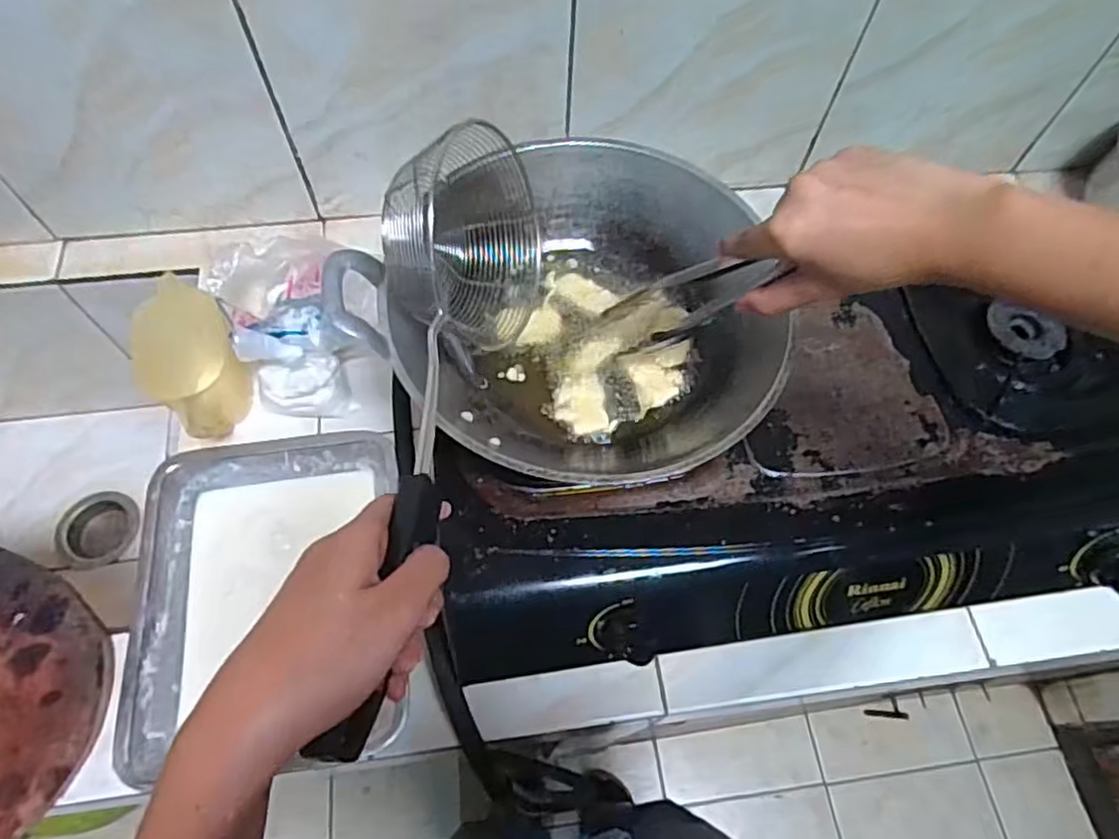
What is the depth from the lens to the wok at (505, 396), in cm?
51.5
